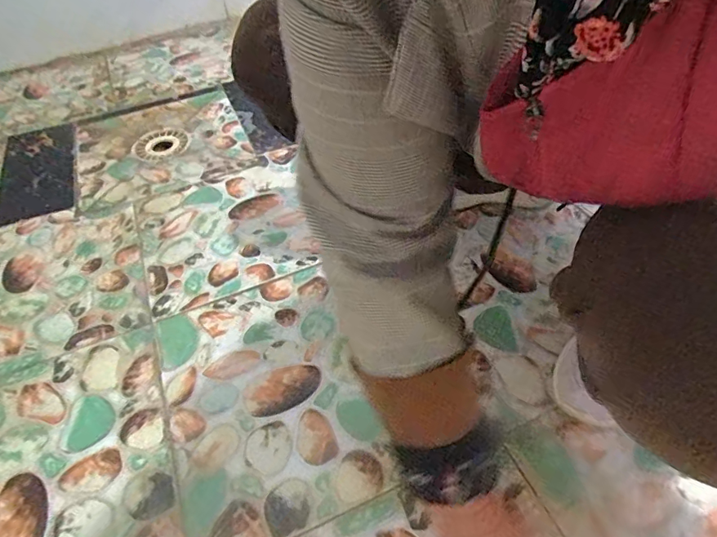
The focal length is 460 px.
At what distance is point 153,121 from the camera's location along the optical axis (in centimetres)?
90.2

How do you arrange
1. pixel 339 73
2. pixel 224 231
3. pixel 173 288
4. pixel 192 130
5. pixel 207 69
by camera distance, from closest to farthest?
1. pixel 339 73
2. pixel 173 288
3. pixel 224 231
4. pixel 192 130
5. pixel 207 69

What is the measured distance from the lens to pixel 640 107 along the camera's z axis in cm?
16.0

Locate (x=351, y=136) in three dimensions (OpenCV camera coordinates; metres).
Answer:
(-0.003, -0.066, 0.230)

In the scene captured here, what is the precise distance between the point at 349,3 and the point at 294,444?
0.40 meters

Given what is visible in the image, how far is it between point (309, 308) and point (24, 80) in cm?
89.9

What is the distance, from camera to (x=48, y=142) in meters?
0.85

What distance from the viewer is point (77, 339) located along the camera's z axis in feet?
1.83

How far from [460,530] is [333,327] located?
0.25m

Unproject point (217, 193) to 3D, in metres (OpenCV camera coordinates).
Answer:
(-0.227, -0.121, 0.743)

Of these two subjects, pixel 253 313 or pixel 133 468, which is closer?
pixel 133 468

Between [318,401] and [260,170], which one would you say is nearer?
[318,401]

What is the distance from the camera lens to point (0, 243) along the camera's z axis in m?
0.67

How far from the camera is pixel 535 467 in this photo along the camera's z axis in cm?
43.5

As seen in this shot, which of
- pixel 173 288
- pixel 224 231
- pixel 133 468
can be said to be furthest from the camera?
pixel 224 231

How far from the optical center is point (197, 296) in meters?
0.60

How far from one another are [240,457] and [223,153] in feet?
1.85

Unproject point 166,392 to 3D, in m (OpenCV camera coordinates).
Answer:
(-0.211, 0.136, 0.505)

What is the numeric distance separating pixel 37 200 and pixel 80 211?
7.8cm

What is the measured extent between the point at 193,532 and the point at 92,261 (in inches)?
16.07

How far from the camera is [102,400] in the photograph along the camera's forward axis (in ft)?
1.64

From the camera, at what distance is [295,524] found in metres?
0.41

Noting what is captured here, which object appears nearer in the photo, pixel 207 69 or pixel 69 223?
pixel 69 223
